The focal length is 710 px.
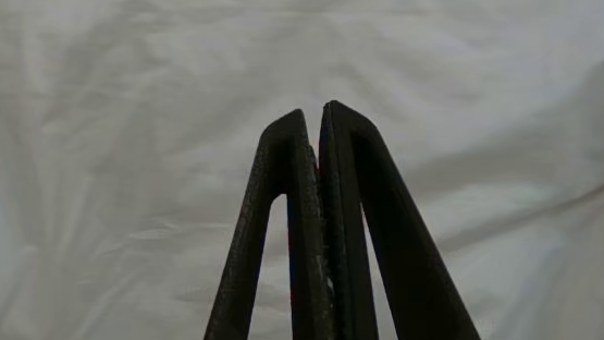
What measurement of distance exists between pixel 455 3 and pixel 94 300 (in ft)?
0.965

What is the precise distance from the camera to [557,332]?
1.392 ft

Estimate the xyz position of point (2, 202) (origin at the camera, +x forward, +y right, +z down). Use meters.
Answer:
(0.450, -0.196, 0.021)

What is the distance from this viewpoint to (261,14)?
41.5cm

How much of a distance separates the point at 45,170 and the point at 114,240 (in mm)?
65

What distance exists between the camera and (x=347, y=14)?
1.353 feet

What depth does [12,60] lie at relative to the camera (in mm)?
424

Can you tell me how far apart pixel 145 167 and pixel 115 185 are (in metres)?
0.026

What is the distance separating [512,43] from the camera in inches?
16.04

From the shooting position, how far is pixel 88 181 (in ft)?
1.455

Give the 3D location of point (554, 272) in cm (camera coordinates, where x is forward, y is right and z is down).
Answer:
(43.9, 15.2, 6.2)

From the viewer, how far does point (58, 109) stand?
1.391ft

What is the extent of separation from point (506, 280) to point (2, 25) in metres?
0.347

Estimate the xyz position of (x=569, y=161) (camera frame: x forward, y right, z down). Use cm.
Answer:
(41.5, 15.2, -0.5)

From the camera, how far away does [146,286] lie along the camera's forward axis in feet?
1.536

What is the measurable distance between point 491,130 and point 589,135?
0.056 m

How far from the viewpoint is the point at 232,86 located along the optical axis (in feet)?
1.373

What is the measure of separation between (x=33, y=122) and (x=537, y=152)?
0.299 m
